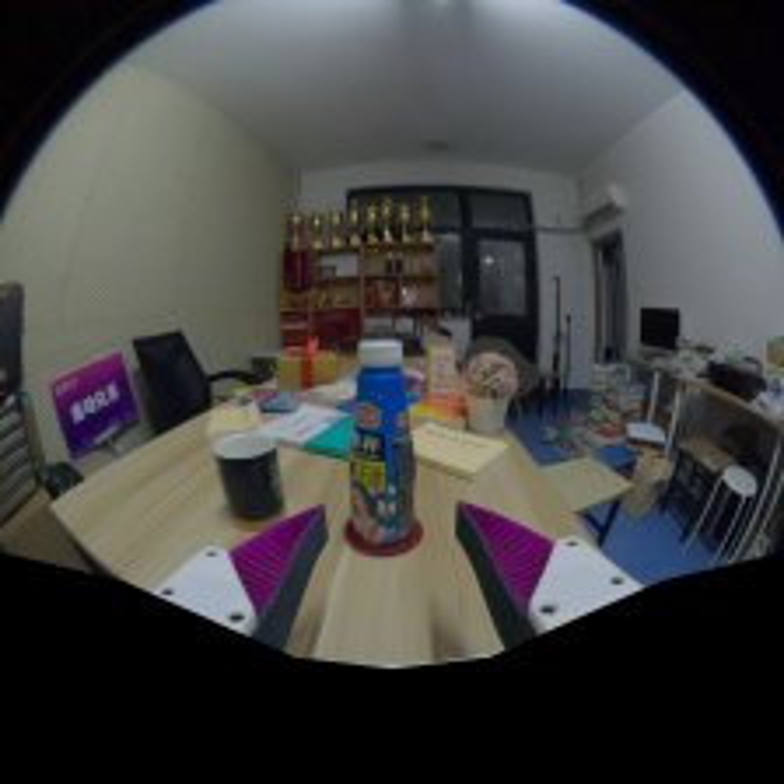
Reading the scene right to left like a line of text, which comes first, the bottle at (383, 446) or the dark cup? The bottle.
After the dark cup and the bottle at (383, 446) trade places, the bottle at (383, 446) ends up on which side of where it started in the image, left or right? Left.
